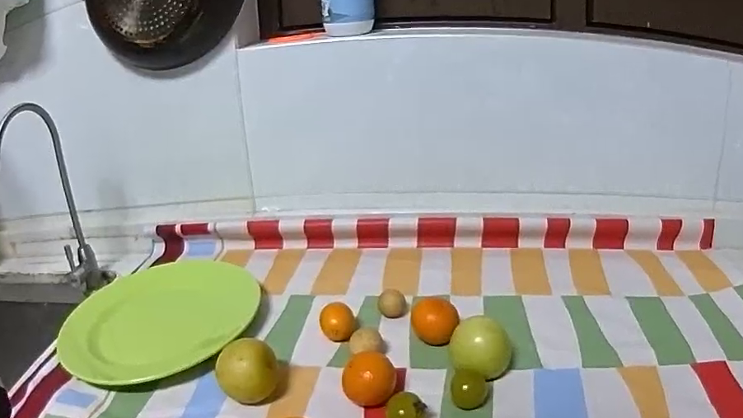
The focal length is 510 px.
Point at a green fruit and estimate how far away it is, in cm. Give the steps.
Position in the image: (481, 346)
Endpoints: (452, 337), (511, 355)
Size in the image = √((511 - 452)² + (355 - 337)²) = 62 px
True size ≈ 4.7 cm
Depth = focal length · true size / size in the image = 510 · 4.7 / 62 = 38.7 cm
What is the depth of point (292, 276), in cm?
54.8
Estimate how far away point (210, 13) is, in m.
0.465
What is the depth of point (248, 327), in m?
0.459
